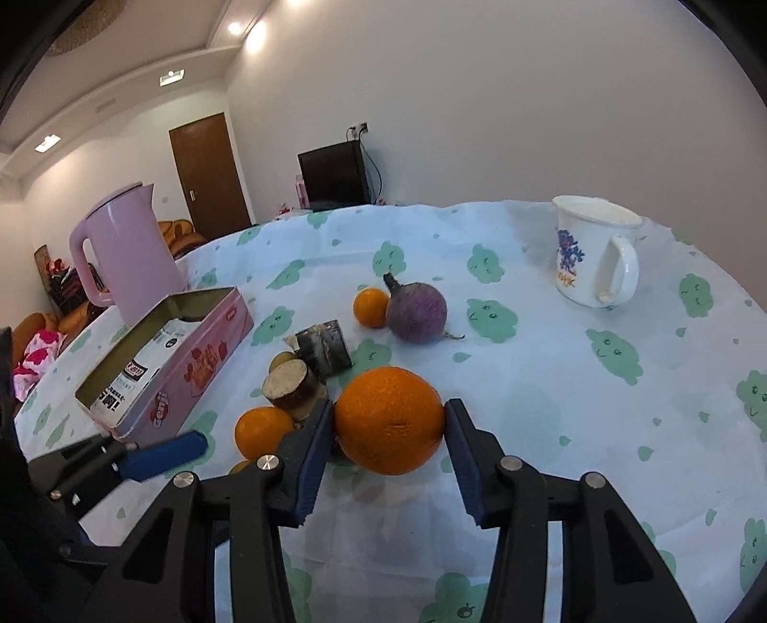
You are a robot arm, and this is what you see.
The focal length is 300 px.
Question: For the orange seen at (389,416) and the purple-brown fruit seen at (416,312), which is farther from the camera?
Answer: the purple-brown fruit

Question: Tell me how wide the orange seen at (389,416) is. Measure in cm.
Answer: 4.3 cm

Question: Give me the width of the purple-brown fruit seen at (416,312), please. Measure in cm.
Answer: 4.6 cm

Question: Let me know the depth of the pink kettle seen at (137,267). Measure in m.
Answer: 0.321 m

